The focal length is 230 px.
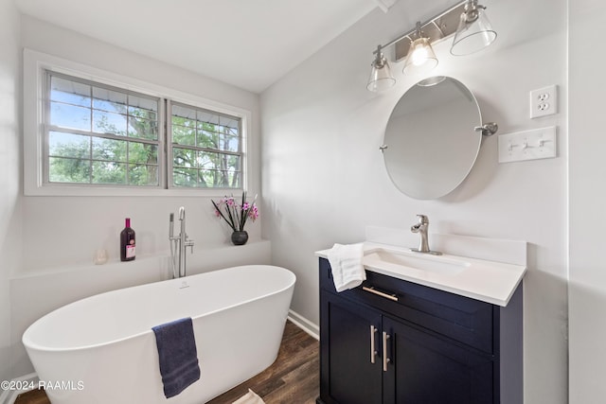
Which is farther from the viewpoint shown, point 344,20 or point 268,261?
point 268,261

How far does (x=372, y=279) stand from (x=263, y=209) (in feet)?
6.40

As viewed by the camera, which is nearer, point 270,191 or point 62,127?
point 62,127

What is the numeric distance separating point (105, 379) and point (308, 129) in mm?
2150

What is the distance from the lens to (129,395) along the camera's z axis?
46.5 inches

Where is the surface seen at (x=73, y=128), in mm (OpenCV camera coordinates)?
(-1908, -614, 1945)

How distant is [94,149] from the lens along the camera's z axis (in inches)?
80.4

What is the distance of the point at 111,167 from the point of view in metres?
2.12

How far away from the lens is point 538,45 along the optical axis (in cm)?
104

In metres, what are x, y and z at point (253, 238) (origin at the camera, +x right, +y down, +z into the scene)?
(-0.61, 0.45, 2.87)

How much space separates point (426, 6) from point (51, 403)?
121 inches

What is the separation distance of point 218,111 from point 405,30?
79.4 inches

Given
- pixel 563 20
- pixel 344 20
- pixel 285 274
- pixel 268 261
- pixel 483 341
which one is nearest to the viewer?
pixel 483 341

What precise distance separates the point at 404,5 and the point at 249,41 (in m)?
1.22

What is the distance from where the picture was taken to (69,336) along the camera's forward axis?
4.96 ft

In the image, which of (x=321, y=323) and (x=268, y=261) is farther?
(x=268, y=261)

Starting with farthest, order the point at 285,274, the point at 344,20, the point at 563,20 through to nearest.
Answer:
the point at 285,274, the point at 344,20, the point at 563,20

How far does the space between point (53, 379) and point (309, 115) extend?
2.34 m

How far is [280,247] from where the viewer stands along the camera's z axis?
2.62 m

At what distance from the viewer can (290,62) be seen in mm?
2318

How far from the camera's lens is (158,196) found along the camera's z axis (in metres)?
2.27

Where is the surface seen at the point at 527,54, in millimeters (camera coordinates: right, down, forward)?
(1025, -673, 1067)

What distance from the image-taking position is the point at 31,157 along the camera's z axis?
1717mm
